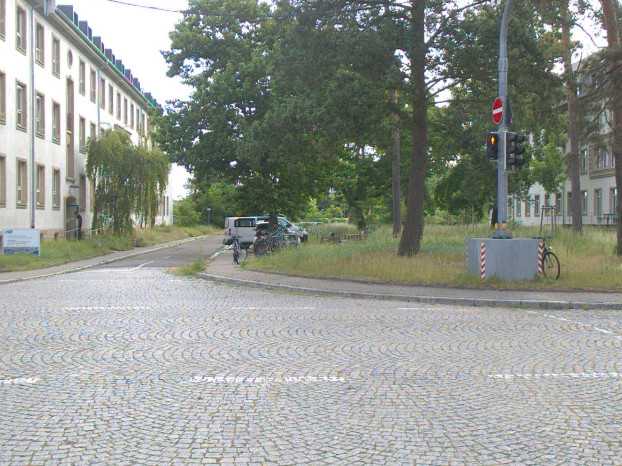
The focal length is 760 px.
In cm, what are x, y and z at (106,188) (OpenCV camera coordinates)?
(-1265, -261, 4723)

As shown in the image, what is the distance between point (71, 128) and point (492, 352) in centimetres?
4069

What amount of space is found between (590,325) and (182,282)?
1194cm

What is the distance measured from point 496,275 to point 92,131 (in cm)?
3951

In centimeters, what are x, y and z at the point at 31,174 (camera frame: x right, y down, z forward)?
(-1368, -272, 3731)

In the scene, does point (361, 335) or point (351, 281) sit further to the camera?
point (351, 281)

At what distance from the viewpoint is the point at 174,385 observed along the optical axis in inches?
284

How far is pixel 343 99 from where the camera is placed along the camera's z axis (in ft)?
69.1

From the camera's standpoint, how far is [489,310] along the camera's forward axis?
44.9ft

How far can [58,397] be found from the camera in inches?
263

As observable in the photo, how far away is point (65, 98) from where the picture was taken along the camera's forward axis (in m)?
43.7

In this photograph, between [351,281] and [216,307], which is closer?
[216,307]

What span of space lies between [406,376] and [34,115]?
34098 mm

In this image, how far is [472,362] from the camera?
27.4ft

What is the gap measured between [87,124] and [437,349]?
43.7 metres

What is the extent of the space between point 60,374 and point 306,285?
36.1 ft

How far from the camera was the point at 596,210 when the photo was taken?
65.5 metres

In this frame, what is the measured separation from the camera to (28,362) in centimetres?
839

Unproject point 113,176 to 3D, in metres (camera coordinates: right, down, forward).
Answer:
(-12.85, -3.48, 49.54)

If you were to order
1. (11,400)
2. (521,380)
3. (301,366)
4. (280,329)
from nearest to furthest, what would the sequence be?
(11,400)
(521,380)
(301,366)
(280,329)

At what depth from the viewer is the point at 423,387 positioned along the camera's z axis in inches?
281

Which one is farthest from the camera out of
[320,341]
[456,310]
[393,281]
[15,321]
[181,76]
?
[181,76]

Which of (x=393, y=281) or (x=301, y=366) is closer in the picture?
(x=301, y=366)
